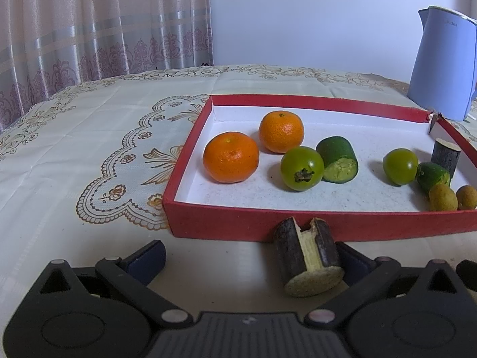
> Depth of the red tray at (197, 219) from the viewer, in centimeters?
Estimated at 14.9 cm.
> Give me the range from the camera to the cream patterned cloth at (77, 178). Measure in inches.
That's 8.4 in.
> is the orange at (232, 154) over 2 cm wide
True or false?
true
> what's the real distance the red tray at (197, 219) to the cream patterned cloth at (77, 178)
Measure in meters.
approx 0.162 m
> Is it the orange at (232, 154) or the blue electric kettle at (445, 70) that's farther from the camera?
It would be the blue electric kettle.
